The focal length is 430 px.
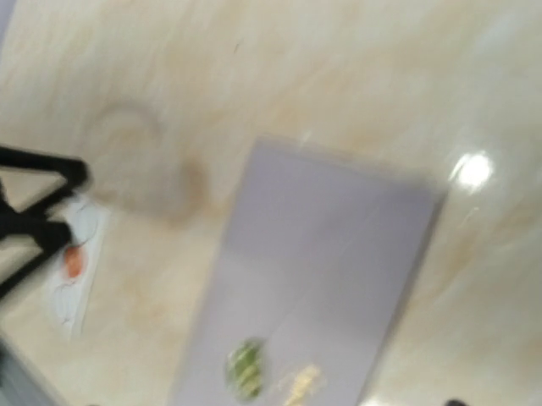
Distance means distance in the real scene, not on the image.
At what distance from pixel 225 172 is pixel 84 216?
163 mm

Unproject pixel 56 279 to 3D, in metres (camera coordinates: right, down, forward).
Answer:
(-0.190, 0.069, 0.364)

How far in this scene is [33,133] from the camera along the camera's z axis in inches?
17.66

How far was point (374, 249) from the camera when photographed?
7.47 inches

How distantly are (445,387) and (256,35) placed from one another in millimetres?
218

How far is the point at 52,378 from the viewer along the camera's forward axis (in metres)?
0.349

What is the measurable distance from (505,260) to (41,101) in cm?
47.8

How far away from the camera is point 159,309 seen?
10.74 inches

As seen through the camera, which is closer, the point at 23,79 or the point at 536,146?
the point at 536,146

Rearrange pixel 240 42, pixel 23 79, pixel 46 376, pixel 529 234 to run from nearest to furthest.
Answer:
1. pixel 529 234
2. pixel 240 42
3. pixel 46 376
4. pixel 23 79

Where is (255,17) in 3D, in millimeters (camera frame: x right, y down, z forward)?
(-7, -117, 259)

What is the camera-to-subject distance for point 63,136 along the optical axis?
1.301 ft

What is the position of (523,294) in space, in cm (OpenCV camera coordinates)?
(9.9, 3.5, 15.1)

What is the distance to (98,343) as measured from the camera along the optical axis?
31.0 centimetres

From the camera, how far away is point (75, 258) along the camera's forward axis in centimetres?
34.7

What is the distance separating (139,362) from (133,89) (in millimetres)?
208

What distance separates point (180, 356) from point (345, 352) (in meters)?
0.113

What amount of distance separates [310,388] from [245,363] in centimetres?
4.1

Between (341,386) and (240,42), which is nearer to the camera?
(341,386)

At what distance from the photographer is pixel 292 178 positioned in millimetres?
223

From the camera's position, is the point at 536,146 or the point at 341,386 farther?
the point at 341,386

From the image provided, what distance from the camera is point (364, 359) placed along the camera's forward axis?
18.4cm

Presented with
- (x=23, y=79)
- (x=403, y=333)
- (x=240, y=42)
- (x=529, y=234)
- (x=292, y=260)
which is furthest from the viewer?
(x=23, y=79)
